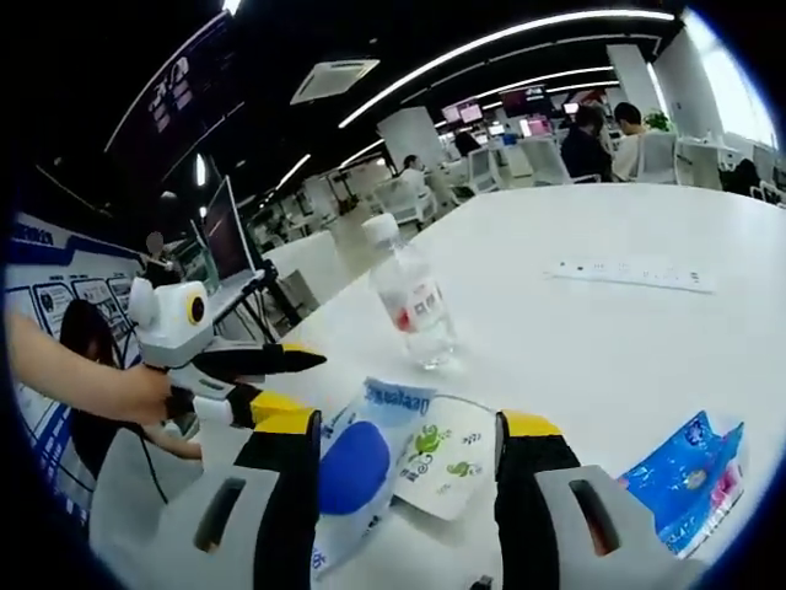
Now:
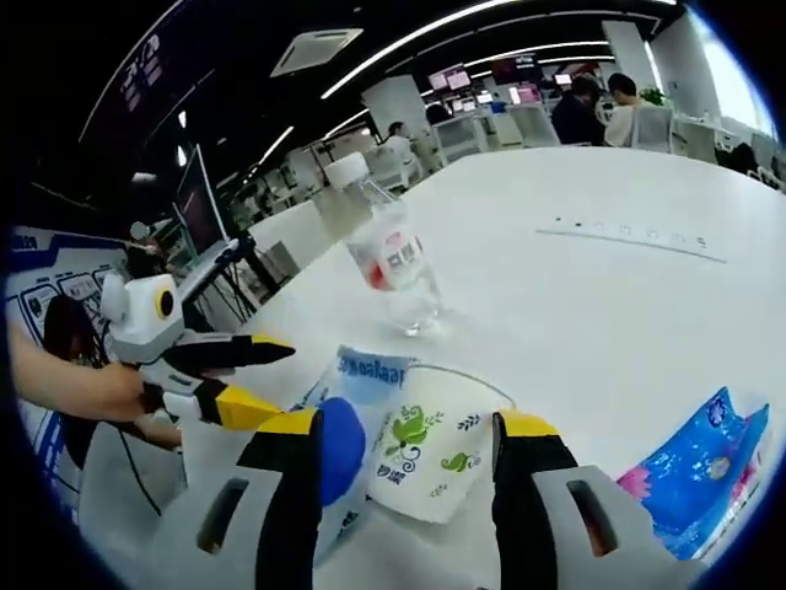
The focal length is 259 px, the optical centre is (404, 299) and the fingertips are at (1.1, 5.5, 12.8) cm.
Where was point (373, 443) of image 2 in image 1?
[397, 459]
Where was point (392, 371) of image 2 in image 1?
[414, 400]
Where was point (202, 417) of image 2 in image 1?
[233, 422]
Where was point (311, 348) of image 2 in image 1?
[338, 377]
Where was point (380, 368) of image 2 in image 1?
[403, 397]
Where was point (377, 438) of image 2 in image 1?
[400, 455]
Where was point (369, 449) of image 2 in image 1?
[393, 464]
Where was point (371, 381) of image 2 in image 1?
[395, 408]
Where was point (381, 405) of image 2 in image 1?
[404, 427]
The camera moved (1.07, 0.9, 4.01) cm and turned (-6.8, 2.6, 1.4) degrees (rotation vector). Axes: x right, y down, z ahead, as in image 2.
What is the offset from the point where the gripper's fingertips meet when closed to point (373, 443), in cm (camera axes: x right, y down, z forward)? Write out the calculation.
Same point in image 1: (397, 459)
Lens distortion: too large to triangulate
Estimated depth ≈ 17.0 cm
Right of the camera ≈ -2.3 cm
Down from the camera ≈ 10.6 cm
Offset = (right, down, depth) − fingertips = (-2.3, 10.6, 17.0) − (1.1, 5.5, 12.8) = (-3.4, 5.1, 4.2) cm
Between the fingers? no
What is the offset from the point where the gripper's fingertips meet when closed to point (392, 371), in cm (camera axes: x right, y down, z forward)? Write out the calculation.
Same point in image 1: (414, 400)
Lens distortion: too large to triangulate
Estimated depth ≈ 20.2 cm
Right of the camera ≈ -1.0 cm
Down from the camera ≈ 5.8 cm
Offset = (right, down, depth) − fingertips = (-1.0, 5.8, 20.2) − (1.1, 5.5, 12.8) = (-2.1, 0.3, 7.4) cm
Between the fingers? no
